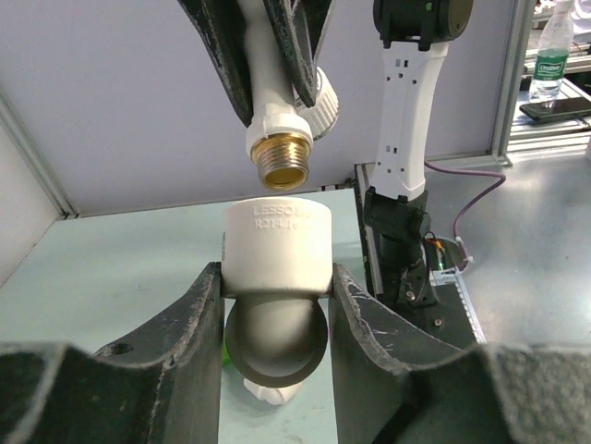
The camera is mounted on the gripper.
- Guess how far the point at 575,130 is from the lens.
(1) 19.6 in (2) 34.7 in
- (2)
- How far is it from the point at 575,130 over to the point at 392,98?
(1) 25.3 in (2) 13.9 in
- (1)
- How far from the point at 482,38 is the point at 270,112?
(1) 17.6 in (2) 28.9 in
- (2)
